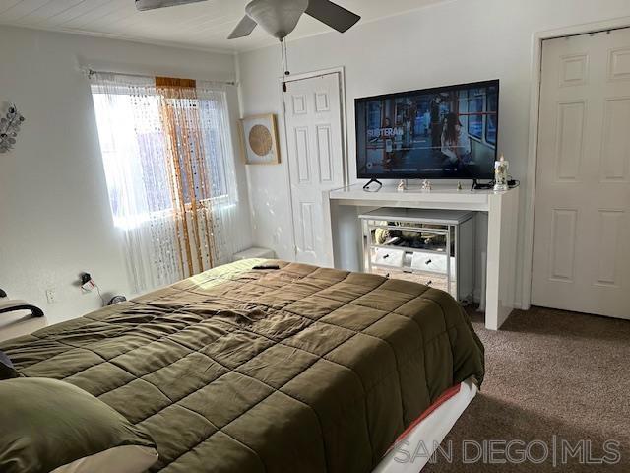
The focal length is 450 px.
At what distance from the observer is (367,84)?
4055mm

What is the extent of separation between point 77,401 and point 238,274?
155 cm

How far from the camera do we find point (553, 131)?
328cm

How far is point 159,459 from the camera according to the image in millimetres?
1183

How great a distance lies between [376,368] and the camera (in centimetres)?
162

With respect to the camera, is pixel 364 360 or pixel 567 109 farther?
pixel 567 109

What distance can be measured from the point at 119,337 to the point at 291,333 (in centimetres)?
76

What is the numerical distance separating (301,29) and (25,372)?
347 cm

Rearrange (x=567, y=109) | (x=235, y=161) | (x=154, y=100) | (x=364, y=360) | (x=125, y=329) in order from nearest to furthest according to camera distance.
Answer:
1. (x=364, y=360)
2. (x=125, y=329)
3. (x=567, y=109)
4. (x=154, y=100)
5. (x=235, y=161)

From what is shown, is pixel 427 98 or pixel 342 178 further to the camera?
pixel 342 178

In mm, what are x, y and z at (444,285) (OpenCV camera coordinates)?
(1009, 380, 3520)

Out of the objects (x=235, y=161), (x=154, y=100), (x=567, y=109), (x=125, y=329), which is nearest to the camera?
(x=125, y=329)

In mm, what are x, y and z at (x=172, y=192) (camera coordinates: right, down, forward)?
(-1350, -416, 4285)

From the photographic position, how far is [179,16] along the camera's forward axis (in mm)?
3381

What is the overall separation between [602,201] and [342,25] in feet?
7.15

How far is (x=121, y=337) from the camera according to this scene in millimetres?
1947

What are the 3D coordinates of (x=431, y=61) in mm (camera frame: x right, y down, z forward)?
(948, -1420, 3668)

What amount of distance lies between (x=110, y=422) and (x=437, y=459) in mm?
1468

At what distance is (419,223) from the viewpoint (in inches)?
140

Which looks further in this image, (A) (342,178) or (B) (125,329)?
(A) (342,178)

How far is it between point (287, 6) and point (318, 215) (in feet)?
8.95

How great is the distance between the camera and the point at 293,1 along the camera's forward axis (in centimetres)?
211

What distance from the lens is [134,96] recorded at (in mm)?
3949
